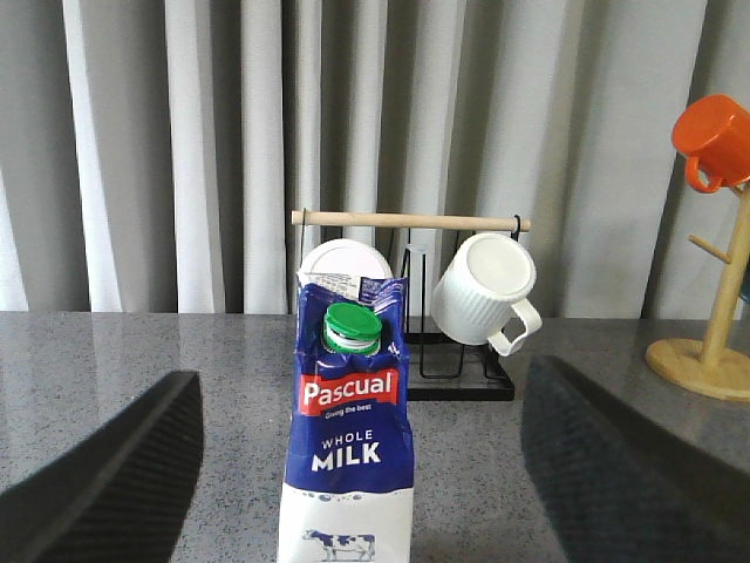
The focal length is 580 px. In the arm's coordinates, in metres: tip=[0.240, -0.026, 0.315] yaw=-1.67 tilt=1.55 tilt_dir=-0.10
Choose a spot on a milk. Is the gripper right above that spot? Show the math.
Milk: at (348, 440)
Spot straight below the gripper: below the picture
Gap right in the picture ≈ 0.000 m
Gap up in the picture ≈ 0.143 m
Picture right, in the arm's axes = (cos(yaw), sin(yaw)) = (cos(-1.67), sin(-1.67)) = (-0.099, -0.995)
Picture up, in the arm's axes = (-sin(yaw), cos(yaw)) = (0.995, -0.099)
Move = gap right · picture right + gap up · picture up = 0.000 · (-0.099, -0.995) + 0.143 · (0.995, -0.099) = (0.142, -0.014) m
New position = tip + move = (0.240, -0.026) + (0.142, -0.014) = (0.382, -0.040) m
Length of the move = √(0.142² + (-0.014)²) = 0.143 m
Lined up (within 0.02 m)? 0.143 ≥ 0.02, so no
